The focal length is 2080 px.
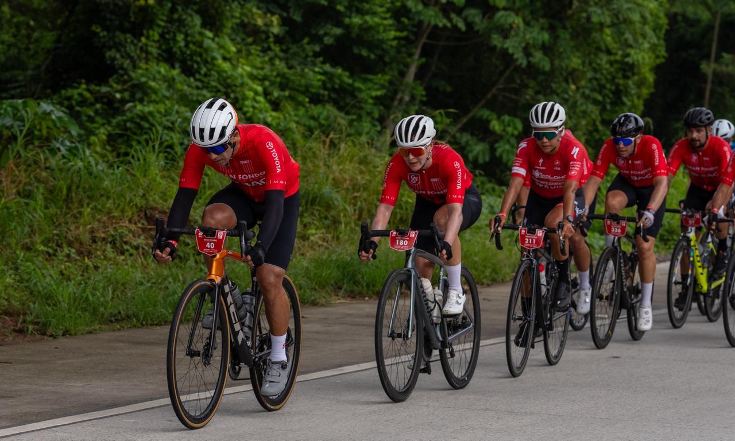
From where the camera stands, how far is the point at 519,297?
15898 millimetres

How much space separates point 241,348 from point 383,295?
1.11 meters

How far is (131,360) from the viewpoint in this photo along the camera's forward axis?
15984 mm

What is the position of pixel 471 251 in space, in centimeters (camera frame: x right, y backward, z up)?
(138, -2773, -41)

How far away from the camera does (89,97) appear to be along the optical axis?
2964cm

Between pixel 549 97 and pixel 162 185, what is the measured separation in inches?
818

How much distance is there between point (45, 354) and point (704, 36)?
59.9 metres

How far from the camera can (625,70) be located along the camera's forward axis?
2100 inches

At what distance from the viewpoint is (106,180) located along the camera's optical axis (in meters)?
23.8

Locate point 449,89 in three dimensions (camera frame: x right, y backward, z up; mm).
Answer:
(1753, -44250, 2792)

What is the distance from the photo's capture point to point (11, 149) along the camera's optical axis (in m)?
24.5

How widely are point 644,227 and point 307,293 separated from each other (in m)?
5.14

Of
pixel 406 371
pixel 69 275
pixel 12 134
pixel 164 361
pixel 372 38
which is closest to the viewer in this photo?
pixel 406 371

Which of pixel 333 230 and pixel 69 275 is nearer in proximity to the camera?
pixel 69 275

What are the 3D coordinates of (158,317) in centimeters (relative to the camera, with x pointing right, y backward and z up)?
(-195, -1942, -91)

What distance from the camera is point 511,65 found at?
43187 millimetres

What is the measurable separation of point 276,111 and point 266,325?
2220cm

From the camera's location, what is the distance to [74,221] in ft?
74.3

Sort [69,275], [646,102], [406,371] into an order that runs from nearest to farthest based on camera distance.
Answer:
[406,371], [69,275], [646,102]

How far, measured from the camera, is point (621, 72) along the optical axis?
52562 millimetres

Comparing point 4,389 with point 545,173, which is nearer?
point 4,389

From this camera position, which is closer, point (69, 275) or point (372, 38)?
point (69, 275)

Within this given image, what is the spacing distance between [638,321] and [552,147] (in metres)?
2.81
